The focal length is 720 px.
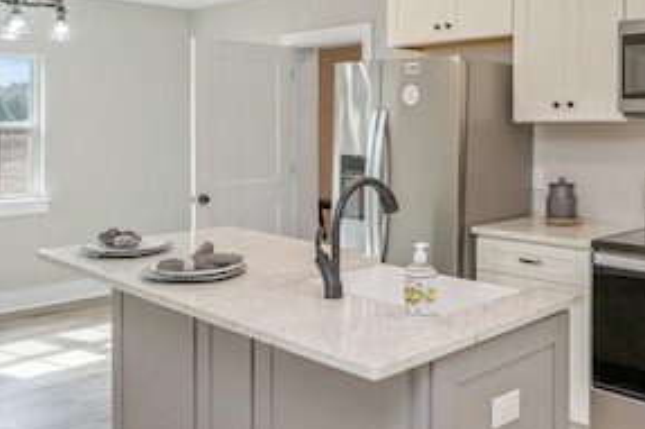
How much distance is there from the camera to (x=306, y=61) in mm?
5391

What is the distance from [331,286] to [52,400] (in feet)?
8.03

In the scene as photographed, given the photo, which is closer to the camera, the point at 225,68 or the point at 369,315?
the point at 369,315

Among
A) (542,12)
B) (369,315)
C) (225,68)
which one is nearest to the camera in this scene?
(369,315)

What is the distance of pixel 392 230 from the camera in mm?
3667

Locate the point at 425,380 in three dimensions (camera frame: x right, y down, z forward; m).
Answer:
(0.25, 0.39, 1.73)

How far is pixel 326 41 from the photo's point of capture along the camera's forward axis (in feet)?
16.6

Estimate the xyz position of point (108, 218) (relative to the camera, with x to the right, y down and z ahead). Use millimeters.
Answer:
(-1736, 15, 6190)

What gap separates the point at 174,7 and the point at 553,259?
440cm

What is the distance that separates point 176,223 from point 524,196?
12.0 feet

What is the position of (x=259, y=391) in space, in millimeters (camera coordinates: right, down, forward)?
(-174, 510, 2191)

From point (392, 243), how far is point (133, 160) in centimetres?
328

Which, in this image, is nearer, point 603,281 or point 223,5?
point 603,281

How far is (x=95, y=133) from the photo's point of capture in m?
6.03

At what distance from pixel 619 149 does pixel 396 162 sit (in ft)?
3.64

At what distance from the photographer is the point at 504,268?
3361mm

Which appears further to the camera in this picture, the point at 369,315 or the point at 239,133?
the point at 239,133

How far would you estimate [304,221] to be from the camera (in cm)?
549

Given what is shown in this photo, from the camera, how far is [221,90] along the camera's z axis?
4803mm

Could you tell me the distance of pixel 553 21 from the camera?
10.7 feet

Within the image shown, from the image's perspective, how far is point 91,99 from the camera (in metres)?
5.96

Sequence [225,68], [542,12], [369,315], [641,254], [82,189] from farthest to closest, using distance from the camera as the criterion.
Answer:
[82,189], [225,68], [542,12], [641,254], [369,315]

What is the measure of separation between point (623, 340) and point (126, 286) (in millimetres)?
1947
